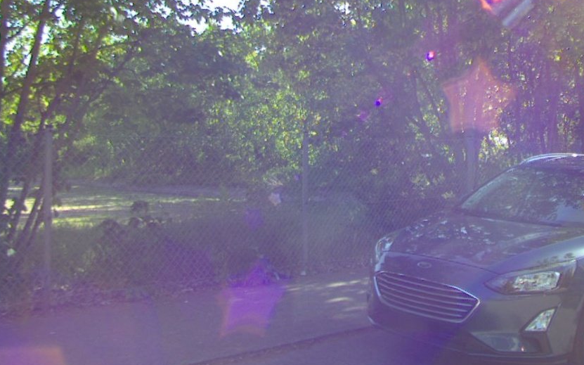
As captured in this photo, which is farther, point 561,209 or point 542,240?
point 561,209

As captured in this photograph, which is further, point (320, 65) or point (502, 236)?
point (320, 65)

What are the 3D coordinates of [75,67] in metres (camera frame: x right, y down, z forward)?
(-2.43, -1.25, 7.92)

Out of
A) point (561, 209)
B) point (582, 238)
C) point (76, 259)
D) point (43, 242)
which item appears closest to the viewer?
point (582, 238)

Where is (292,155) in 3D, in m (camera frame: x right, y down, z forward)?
(0.06, -1.13, 29.22)

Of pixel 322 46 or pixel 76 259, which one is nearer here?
pixel 76 259

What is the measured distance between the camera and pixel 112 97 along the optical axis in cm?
764

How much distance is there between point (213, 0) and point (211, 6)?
0.14 m

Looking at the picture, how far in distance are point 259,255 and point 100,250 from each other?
1.68 metres

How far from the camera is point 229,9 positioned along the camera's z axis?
7.87 metres

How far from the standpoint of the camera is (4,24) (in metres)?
7.99

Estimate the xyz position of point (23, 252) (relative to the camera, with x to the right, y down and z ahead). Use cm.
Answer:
(-263, 65, 701)

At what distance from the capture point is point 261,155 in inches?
1274

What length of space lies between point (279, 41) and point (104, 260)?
5823 mm

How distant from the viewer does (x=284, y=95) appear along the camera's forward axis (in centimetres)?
2949

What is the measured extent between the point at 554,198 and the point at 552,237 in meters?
0.83

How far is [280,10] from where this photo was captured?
372 inches

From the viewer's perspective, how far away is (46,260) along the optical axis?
635cm

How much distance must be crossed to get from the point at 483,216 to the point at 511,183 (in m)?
0.63

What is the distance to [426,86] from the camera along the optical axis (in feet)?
37.8

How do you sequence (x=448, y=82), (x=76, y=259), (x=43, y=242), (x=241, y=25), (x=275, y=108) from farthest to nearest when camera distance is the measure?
1. (x=275, y=108)
2. (x=448, y=82)
3. (x=241, y=25)
4. (x=43, y=242)
5. (x=76, y=259)

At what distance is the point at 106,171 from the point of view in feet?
131

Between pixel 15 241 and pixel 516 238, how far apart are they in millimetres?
4948
